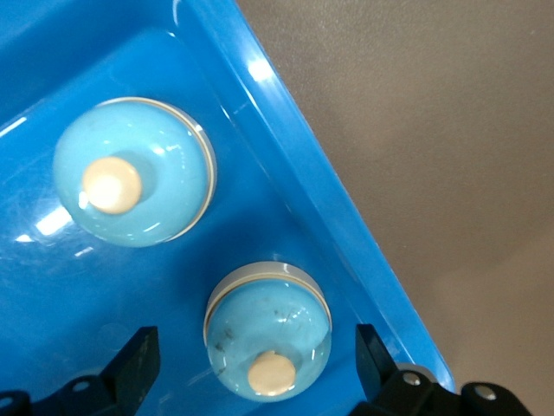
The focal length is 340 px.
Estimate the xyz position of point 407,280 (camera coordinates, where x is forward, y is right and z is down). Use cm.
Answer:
(17.9, 6.9, 3.8)

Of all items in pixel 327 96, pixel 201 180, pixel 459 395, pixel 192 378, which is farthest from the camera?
pixel 192 378

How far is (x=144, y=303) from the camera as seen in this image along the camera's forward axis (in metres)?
0.17

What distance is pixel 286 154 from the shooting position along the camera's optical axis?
126 millimetres

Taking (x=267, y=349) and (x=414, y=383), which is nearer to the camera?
(x=414, y=383)

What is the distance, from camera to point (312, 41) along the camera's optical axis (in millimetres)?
148

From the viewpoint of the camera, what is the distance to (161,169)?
0.12 m

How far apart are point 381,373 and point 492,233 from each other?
10.9cm

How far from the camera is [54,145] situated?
148 millimetres

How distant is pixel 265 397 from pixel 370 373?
0.163 feet

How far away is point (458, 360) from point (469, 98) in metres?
0.15

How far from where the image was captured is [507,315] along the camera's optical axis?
190 mm

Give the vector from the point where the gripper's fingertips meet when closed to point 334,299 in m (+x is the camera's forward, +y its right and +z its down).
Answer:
(0.012, 0.040, -0.013)

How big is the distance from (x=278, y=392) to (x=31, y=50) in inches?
6.40

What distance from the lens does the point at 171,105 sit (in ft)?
0.47

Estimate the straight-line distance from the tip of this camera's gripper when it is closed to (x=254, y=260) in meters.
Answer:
0.03

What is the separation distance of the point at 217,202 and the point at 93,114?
6.3 centimetres

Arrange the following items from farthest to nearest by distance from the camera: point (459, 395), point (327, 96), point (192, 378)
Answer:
1. point (192, 378)
2. point (327, 96)
3. point (459, 395)

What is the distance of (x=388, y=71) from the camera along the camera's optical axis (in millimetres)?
153

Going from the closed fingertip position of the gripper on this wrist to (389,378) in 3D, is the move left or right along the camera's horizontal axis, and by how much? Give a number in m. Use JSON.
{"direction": "right", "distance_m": 0.047}

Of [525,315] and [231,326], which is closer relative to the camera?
[231,326]

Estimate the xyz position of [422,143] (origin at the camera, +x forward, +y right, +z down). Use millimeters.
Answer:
(162, 70, -32)

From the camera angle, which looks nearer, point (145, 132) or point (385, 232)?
point (145, 132)

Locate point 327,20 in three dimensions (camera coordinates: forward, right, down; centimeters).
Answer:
(14.6, 2.1, -8.3)

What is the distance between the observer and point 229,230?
0.16 metres

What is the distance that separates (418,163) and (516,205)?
0.06 meters

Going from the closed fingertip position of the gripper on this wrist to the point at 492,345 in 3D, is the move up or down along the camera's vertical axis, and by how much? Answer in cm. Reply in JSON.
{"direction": "down", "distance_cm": 2.0}
